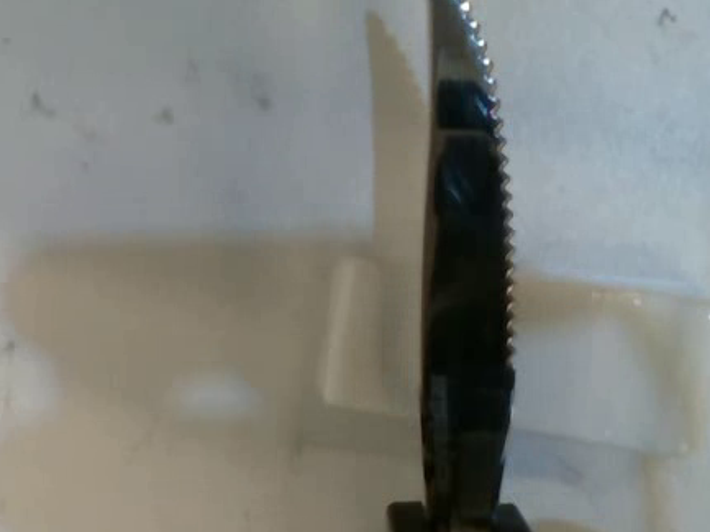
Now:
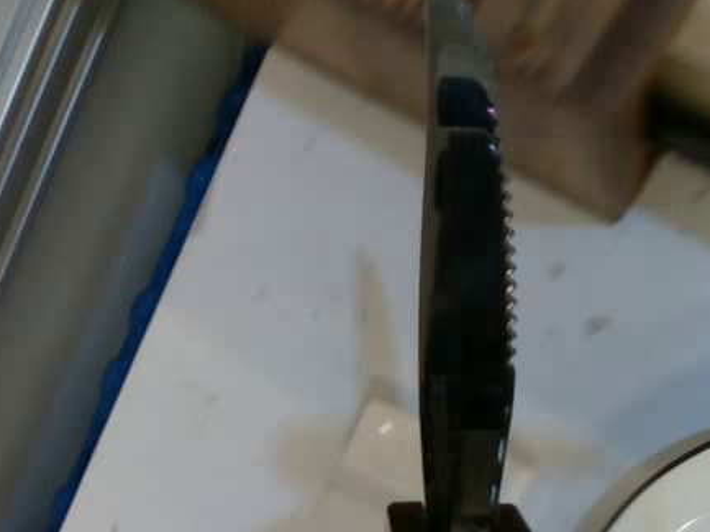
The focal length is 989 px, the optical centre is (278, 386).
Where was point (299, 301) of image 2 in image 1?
[122, 100]
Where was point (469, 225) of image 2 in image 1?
moved
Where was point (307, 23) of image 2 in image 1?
out of view
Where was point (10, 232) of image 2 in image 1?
out of view
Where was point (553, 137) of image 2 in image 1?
out of view
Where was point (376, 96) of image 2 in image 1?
out of view
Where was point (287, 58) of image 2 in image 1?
out of view
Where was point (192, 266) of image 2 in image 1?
out of view
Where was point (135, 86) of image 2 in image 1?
out of view
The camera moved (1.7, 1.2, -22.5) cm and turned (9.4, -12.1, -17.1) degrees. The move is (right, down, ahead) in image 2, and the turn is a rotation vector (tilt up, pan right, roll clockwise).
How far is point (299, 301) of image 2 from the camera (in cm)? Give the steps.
Match in image 1: (122, 100)
Lens distortion: small
Corrected for the turn = (122, 100) rotated by (-9.4, 12.1, 17.1) degrees = (395, 267)
Parallax in x = 395 − 299 = 96 px
Pixels from centre = 395 − 278 = 117 px
Depth = (focal length × move right − pixels from centre × move ahead) ÷ parallax = (989 × 1.7 − 117 × (-22.5)) ÷ 96 = (1681.3 − (-2632.5)) ÷ 96 = 4313.8 ÷ 96 = 44.9 cm
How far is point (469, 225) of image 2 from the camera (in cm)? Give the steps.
Match in image 1: it moved, so can't triangulate
Depth by eye ≈ 14.7 cm
